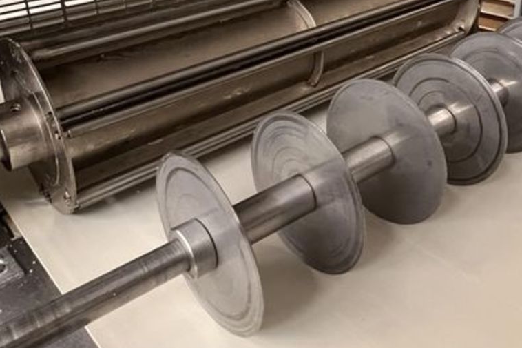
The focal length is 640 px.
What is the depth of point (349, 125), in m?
0.78
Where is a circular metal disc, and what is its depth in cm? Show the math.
Location: (226, 239)
Edge pixels: (172, 153), (251, 334)
Span in pixels = sqrt((251 - 172)**2 + (334 - 153)**2) = 197 px
True span ~ 18.0 cm
Distance = focal length * true span / span in pixels = 640 * 18.0 / 197 = 58.5 cm
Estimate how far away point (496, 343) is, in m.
0.58
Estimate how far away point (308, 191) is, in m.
0.64
